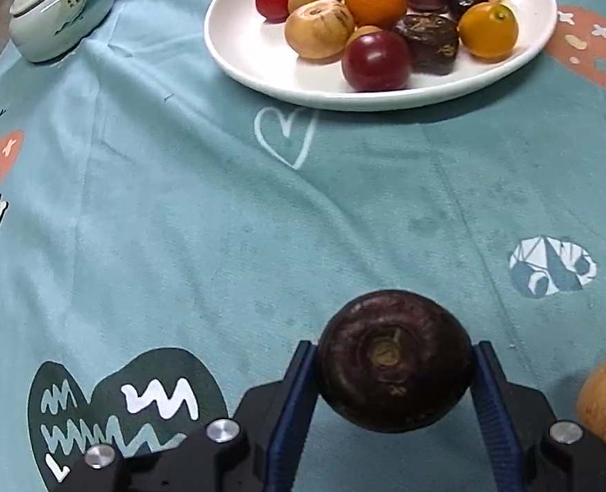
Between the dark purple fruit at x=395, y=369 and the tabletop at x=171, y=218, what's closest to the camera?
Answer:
the dark purple fruit
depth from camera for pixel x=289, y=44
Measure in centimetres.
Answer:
approx. 25.7cm
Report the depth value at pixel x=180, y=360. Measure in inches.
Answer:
approx. 7.9in
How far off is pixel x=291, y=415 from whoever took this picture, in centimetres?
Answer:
approx. 8.8cm
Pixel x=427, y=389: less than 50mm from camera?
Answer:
nope
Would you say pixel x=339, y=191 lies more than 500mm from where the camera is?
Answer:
nope
